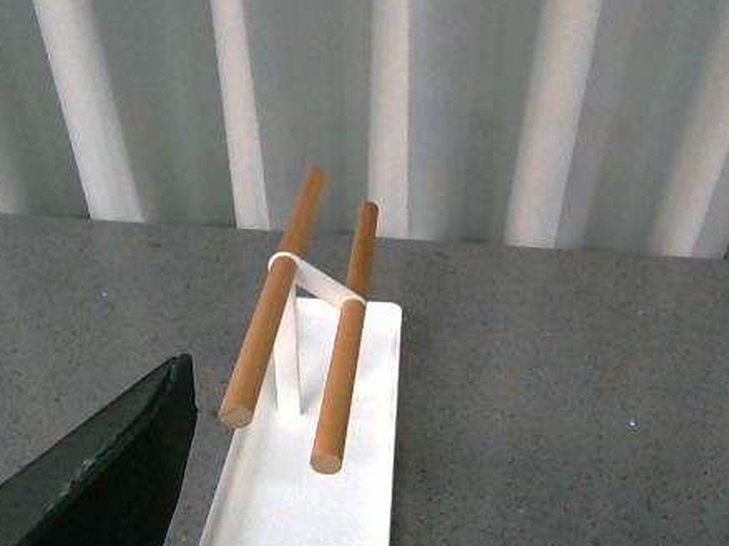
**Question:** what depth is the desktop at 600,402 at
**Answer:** 49.1 centimeters

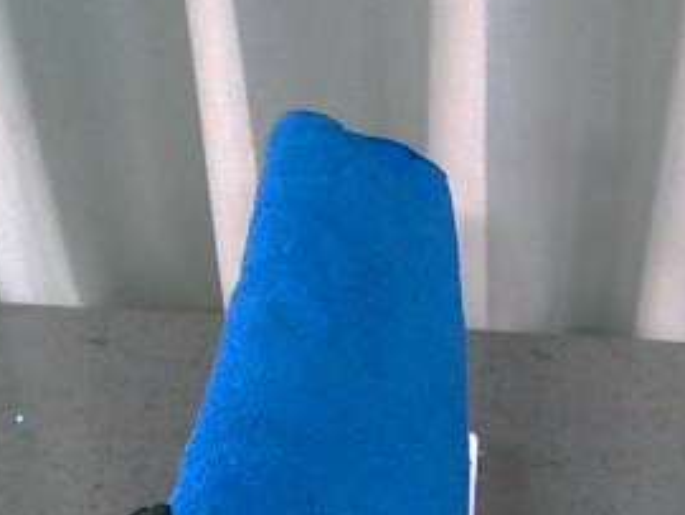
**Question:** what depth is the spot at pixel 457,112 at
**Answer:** 60.8 centimeters

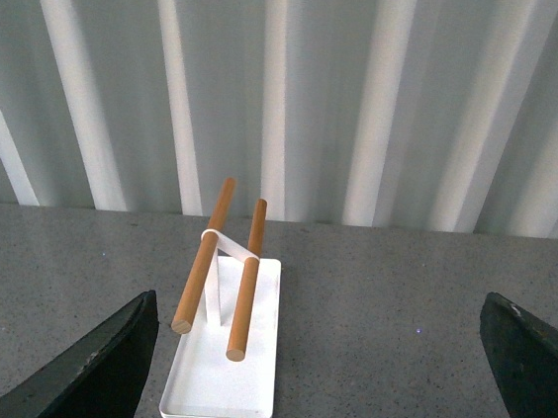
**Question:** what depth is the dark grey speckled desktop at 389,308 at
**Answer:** 50.5 centimeters

